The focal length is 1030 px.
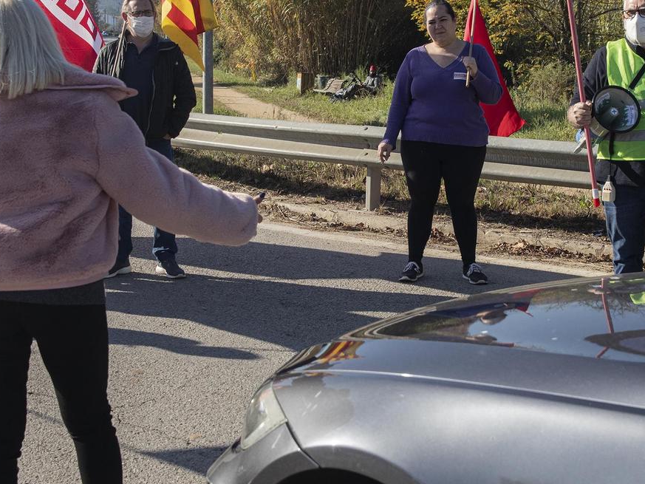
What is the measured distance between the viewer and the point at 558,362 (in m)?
2.21

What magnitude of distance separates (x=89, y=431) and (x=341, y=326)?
10.0 ft

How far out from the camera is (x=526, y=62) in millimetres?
18695

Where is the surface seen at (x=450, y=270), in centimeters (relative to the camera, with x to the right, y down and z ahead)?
(94, 20, 754)

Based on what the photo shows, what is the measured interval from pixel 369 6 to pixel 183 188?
66.8ft

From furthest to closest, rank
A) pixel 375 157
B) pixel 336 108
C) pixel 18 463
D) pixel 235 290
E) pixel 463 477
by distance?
pixel 336 108
pixel 375 157
pixel 235 290
pixel 18 463
pixel 463 477

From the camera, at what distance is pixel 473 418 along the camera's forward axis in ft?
7.08

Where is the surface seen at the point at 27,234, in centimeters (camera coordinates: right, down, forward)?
(-82, -2, 292)

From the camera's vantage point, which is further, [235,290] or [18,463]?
[235,290]

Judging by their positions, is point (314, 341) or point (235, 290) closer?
point (314, 341)

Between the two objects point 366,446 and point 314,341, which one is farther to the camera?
point 314,341

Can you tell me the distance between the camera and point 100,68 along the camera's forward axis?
7.72m

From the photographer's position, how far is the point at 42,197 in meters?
2.94

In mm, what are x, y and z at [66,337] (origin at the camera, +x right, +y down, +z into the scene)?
(-738, 273, 3037)

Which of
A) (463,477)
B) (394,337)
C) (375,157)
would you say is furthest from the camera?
(375,157)

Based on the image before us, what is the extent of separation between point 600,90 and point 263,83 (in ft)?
74.0

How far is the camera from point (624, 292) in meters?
2.75

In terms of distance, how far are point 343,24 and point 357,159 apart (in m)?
14.1

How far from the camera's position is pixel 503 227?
885cm

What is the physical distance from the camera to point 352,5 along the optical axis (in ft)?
74.4

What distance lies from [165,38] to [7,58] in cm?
469

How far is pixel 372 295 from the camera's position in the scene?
6.79 m

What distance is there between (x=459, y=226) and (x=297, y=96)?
1600 centimetres
